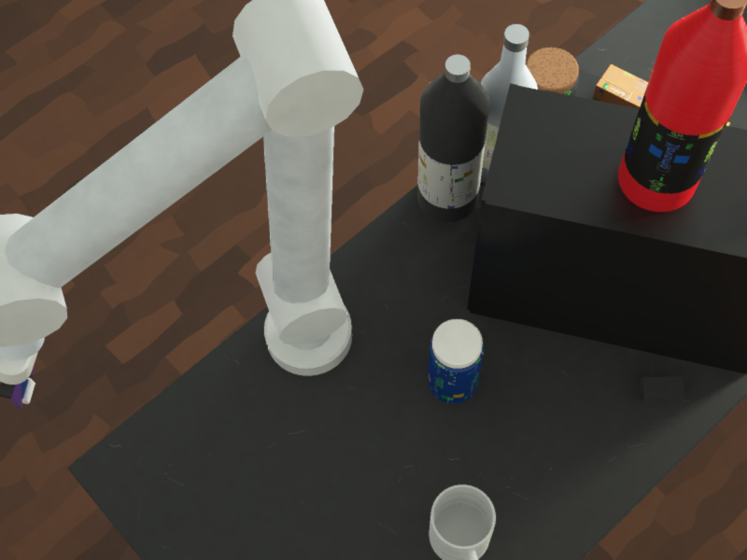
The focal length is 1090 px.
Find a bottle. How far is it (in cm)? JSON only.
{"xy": [685, 105], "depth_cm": 104.9}
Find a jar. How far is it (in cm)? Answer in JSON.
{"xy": [455, 360], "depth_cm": 132.7}
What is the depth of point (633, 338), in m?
1.450
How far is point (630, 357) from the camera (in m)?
1.474
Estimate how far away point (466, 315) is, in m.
1.507
